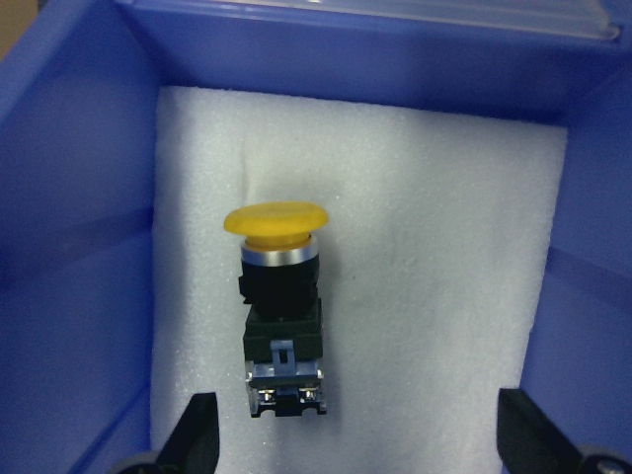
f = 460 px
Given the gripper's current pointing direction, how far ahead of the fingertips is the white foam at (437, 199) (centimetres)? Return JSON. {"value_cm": 4.3}
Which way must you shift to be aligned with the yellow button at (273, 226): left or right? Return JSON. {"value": "left"}
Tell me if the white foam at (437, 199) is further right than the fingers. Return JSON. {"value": true}
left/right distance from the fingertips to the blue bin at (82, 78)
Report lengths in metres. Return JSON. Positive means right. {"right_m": -0.084}
